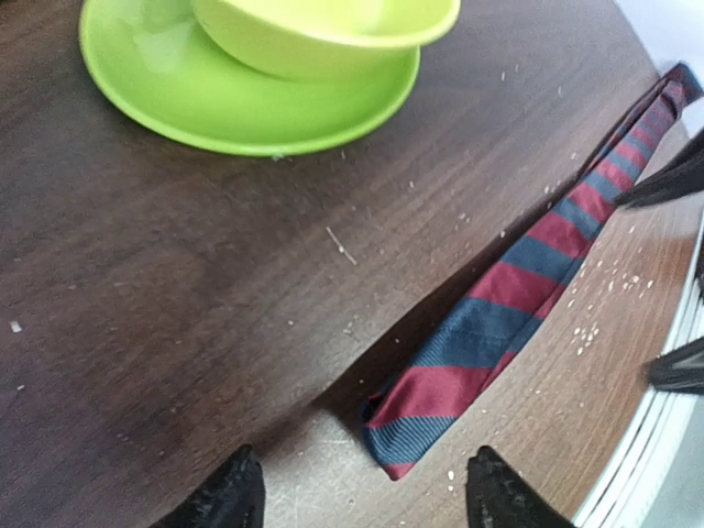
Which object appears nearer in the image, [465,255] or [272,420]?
[272,420]

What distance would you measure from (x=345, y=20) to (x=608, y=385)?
0.276 m

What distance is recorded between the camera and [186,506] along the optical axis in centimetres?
6.0

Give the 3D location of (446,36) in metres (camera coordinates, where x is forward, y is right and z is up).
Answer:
(0.188, 0.051, 0.143)

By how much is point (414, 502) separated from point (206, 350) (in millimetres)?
113

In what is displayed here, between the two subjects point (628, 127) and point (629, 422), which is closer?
point (629, 422)

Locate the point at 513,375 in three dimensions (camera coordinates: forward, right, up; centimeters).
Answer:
(17.6, 7.8, -5.2)

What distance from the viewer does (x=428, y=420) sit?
141 mm

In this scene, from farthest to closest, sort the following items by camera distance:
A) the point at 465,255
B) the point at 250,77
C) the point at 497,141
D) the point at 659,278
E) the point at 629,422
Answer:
the point at 659,278 → the point at 629,422 → the point at 497,141 → the point at 465,255 → the point at 250,77

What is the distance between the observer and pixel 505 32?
21.4cm

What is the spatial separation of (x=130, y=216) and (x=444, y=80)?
0.168m

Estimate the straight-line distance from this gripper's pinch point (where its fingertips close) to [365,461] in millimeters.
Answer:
52

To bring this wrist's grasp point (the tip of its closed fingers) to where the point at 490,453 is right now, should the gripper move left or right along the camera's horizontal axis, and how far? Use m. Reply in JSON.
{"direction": "right", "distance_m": 0.032}

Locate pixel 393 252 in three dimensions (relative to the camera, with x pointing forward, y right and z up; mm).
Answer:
(155, 13, 9)

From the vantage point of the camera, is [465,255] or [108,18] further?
[465,255]

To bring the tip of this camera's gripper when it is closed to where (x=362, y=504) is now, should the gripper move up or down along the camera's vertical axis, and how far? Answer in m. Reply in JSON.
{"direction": "down", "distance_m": 0.044}

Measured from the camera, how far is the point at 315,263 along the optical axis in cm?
14.1

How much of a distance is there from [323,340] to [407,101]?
12.0cm

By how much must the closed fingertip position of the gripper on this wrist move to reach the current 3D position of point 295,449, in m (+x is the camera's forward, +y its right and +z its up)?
(0.036, -0.026, -0.013)

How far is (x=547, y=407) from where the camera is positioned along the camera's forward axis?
185mm

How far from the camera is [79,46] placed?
10.7cm

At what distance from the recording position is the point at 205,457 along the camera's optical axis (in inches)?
4.53

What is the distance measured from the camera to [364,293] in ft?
0.484

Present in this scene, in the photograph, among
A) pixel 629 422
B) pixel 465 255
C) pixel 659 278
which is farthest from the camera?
pixel 659 278

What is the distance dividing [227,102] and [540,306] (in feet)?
0.585

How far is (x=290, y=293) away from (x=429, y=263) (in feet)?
0.207

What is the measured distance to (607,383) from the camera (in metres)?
0.214
